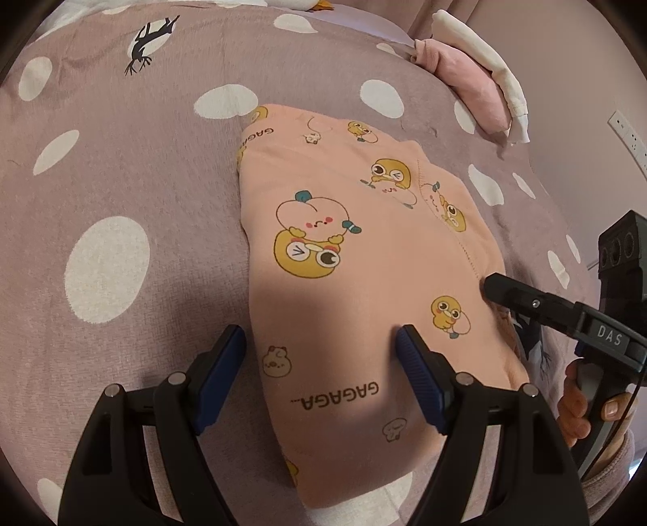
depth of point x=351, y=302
Roughly 11 cm.
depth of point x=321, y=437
Roughly 8 cm.
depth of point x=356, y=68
Roughly 26 cm.
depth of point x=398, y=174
Roughly 18 cm.
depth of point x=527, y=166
Roughly 43 cm.
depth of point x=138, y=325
Roughly 10 cm.
